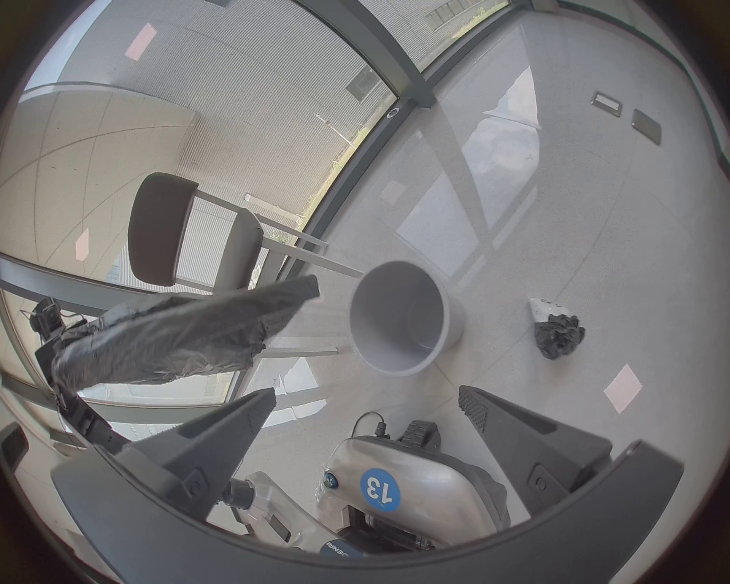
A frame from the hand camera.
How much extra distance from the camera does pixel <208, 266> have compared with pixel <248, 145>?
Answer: roughly 224 mm
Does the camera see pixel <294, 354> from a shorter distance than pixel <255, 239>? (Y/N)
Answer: N
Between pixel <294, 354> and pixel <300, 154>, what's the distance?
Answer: roughly 821 mm
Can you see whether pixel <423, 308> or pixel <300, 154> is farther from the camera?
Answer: pixel <300, 154>
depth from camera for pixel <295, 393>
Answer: roughly 925 mm
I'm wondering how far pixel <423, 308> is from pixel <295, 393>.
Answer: roughly 800 mm
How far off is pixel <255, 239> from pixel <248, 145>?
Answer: roughly 568 mm
